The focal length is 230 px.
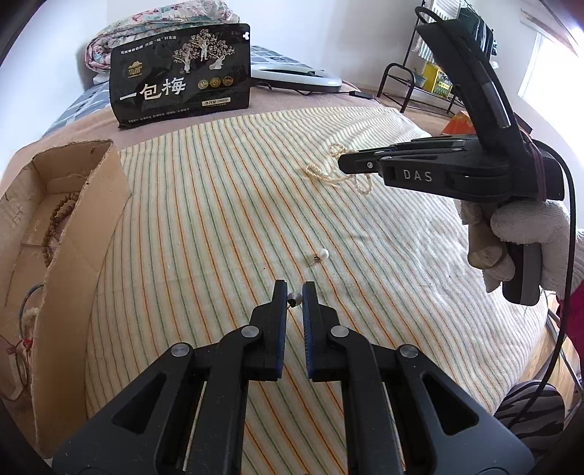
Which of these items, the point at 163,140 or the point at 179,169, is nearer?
the point at 179,169

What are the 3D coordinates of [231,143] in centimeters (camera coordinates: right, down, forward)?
(-7.4, -10.5, 25.1)

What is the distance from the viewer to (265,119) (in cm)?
30.1

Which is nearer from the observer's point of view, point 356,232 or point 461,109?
point 356,232

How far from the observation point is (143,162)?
0.214 meters

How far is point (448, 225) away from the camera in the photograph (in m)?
0.223

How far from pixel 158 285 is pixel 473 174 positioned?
0.203 m

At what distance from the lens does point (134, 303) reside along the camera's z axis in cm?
12.4

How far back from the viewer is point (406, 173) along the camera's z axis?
117 millimetres

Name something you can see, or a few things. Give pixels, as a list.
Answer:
- earring (294,298)

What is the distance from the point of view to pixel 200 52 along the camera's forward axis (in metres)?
0.241

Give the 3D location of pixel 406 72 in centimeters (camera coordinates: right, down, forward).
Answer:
(101.0, -140.8, 144.6)

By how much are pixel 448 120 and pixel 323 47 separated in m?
1.600

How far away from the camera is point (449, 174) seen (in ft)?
0.301

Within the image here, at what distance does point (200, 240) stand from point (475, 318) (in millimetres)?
262

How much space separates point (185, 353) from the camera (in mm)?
63

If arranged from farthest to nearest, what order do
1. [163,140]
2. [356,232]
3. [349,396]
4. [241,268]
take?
[163,140]
[356,232]
[241,268]
[349,396]

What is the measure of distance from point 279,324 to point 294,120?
30.1 centimetres
